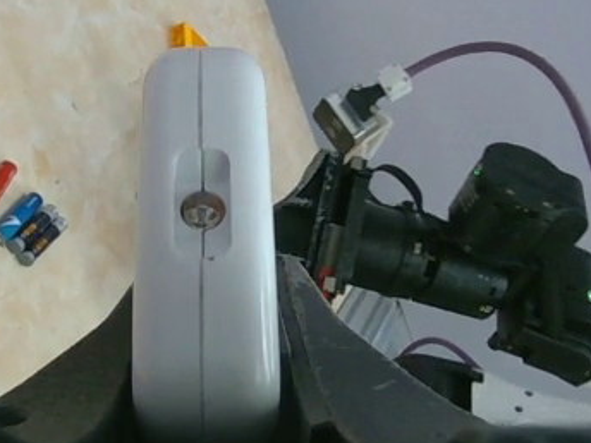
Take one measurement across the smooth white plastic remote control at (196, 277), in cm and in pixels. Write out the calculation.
Actual size ≈ 1.6 cm
Opposite edges: (136, 277), (275, 277)
Size in the image = 275 − 136 = 139 px
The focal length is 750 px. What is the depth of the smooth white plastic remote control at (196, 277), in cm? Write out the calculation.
Depth = focal length × actual size / size in the image = 750 × 1.6 / 139 = 8.6 cm
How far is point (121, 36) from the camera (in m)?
0.580
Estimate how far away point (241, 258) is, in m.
0.087
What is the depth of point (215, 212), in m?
0.089
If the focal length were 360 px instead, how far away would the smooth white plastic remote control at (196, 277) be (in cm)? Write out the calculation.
Depth = focal length × actual size / size in the image = 360 × 1.6 / 139 = 4.1 cm
